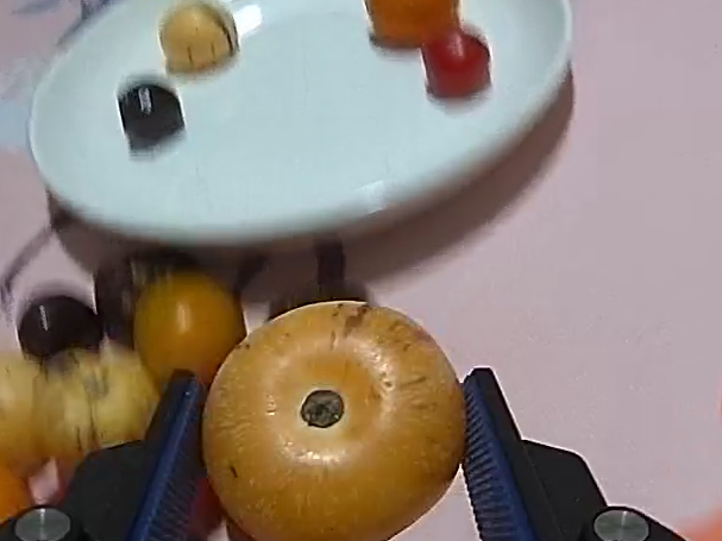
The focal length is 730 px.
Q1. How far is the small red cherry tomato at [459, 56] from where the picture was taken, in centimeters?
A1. Around 30.3 centimeters

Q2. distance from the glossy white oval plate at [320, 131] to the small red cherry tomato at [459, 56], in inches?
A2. Around 2.7 inches

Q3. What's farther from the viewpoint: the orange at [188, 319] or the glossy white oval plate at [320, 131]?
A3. The glossy white oval plate

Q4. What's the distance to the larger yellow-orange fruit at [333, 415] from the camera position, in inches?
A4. Around 4.2 inches

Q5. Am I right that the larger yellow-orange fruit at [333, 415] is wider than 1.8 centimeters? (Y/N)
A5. Y

